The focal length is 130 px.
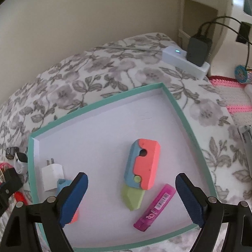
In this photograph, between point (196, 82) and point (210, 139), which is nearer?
point (210, 139)

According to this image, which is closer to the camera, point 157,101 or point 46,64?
point 157,101

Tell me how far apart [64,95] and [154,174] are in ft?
0.873

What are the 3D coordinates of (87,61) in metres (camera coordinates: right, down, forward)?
(-0.114, -0.195, 0.327)

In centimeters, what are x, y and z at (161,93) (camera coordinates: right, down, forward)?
(6.6, -6.3, 22.6)

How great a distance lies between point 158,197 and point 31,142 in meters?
0.263

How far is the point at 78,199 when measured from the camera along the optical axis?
80 millimetres

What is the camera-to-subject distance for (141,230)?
128 millimetres

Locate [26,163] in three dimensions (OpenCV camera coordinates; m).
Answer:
(-0.228, 0.076, 0.209)

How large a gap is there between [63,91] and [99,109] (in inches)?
5.08

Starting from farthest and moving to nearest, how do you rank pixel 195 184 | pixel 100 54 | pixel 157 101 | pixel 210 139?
1. pixel 100 54
2. pixel 157 101
3. pixel 210 139
4. pixel 195 184

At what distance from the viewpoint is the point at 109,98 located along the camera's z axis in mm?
210

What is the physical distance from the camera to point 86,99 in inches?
10.17

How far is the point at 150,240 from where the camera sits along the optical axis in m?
0.114

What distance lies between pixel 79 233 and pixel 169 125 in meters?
0.245

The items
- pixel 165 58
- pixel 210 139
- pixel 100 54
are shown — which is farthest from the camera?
pixel 100 54

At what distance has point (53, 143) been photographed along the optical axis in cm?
22.4

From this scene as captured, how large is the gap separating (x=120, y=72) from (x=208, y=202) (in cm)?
28.3

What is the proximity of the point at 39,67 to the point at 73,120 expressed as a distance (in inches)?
14.85

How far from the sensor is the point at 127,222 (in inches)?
5.72

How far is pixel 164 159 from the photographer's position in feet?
0.586

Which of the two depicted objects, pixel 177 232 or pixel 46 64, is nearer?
pixel 177 232

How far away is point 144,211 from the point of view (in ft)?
0.490
